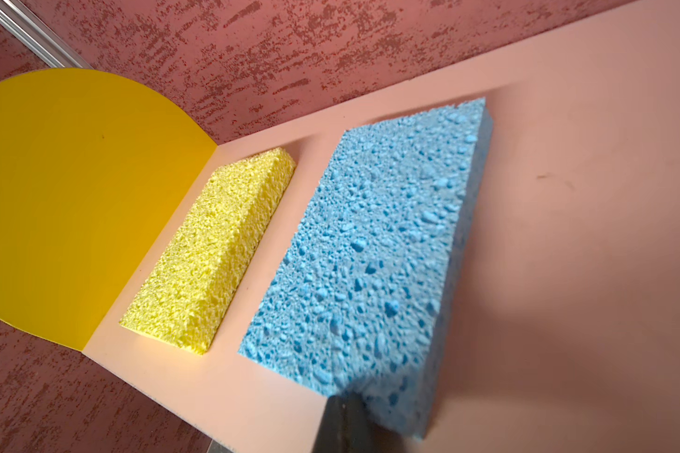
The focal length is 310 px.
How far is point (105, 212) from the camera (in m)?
0.244
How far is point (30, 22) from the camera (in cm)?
46.3
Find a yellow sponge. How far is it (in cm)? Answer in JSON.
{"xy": [181, 302], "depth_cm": 16.4}
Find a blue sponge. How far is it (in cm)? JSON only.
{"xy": [351, 319], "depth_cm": 10.5}
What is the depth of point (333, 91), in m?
0.384
